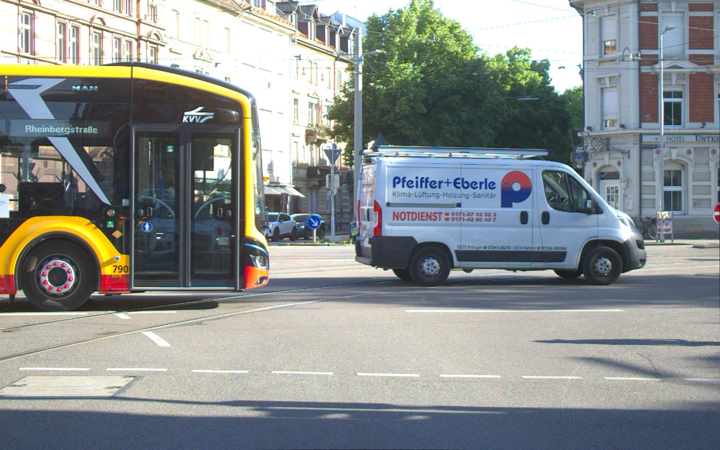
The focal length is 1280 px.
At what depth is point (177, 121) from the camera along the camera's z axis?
1663 centimetres

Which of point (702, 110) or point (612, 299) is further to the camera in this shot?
point (702, 110)

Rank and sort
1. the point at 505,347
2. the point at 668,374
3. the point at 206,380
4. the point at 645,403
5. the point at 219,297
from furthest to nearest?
the point at 219,297
the point at 505,347
the point at 668,374
the point at 206,380
the point at 645,403

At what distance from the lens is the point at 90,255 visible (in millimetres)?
16580

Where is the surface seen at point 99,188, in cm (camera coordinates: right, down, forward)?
(-332, -41, 1654)

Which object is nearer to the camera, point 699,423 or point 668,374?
point 699,423

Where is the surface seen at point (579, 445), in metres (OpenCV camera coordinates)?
(1.38, 1.40, 8.01)

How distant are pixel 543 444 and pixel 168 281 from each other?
376 inches

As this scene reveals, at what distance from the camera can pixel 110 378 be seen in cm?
1039

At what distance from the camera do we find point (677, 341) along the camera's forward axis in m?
13.9

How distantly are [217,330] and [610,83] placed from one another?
4731cm

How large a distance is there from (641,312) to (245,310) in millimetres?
5298

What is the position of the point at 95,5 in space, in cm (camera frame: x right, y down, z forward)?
(-1372, -1120, 6738)

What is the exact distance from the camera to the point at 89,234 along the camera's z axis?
16.2 metres

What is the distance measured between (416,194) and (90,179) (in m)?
6.56

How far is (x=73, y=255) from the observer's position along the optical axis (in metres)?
16.5

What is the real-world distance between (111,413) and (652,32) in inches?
2039

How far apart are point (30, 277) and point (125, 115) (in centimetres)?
241

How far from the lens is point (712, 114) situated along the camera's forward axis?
57.5m

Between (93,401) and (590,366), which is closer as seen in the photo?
(93,401)

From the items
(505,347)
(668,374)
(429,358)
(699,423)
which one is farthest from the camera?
(505,347)

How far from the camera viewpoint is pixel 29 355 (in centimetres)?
1199

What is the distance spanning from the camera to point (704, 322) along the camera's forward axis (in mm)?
15837
